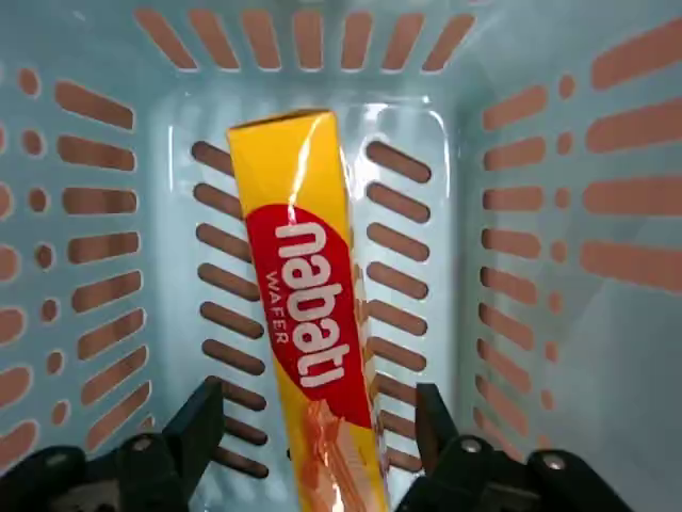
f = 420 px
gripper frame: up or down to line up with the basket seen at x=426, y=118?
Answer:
up
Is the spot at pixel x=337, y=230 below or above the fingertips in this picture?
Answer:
above
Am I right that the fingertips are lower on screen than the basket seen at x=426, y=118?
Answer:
yes
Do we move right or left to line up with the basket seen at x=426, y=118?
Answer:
right
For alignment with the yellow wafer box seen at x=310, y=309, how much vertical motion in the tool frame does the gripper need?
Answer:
1.5 in up
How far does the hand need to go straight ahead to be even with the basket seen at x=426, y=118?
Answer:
3.3 in
